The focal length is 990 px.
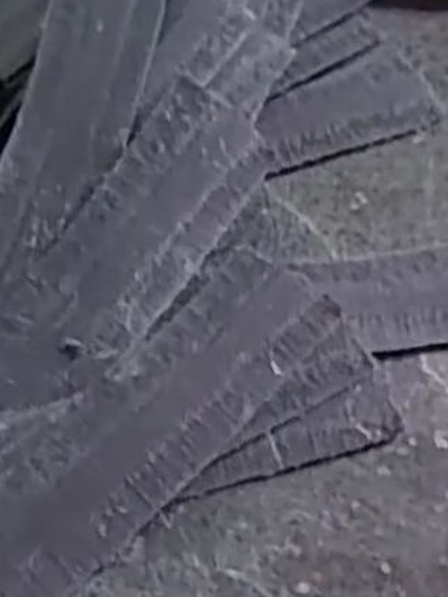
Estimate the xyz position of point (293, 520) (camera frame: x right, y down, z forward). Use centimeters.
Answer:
(1.6, 5.2, 22.8)

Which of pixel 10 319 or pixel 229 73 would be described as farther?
pixel 229 73

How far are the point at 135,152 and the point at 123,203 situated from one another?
0.01 metres

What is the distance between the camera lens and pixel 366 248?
0.28m

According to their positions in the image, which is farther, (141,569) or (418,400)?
(418,400)

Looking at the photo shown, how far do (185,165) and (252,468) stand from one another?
0.09 meters

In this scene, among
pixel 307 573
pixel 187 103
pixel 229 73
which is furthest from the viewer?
pixel 229 73

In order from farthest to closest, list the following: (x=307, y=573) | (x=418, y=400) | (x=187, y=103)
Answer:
(x=187, y=103), (x=418, y=400), (x=307, y=573)

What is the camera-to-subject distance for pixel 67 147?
27.5 cm

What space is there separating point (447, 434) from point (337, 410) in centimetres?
2.8

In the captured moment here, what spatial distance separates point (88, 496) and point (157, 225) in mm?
77

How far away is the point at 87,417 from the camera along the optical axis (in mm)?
238

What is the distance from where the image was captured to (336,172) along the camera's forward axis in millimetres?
299

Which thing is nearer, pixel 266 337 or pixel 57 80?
pixel 266 337

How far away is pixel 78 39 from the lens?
0.983 ft

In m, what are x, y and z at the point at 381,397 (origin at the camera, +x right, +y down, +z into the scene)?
(0.040, 0.025, 0.247)

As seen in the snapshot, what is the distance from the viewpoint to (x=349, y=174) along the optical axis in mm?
299

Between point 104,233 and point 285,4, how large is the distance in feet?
0.39

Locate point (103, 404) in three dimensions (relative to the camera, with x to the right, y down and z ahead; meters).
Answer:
(-0.029, 0.026, 0.240)

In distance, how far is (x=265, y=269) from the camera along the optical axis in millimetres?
263

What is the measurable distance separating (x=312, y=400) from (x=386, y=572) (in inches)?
1.86

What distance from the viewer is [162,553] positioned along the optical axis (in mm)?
226

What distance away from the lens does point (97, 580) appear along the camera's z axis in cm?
22.0
